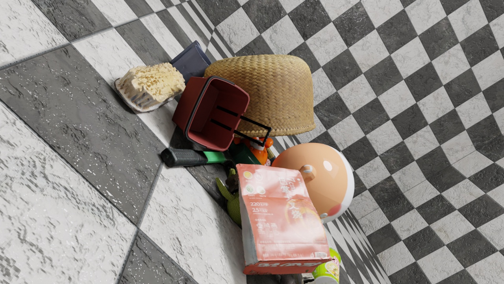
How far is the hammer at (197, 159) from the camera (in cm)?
80.0
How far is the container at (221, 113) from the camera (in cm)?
75.9
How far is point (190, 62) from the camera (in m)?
1.00
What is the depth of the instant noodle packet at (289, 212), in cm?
72.4
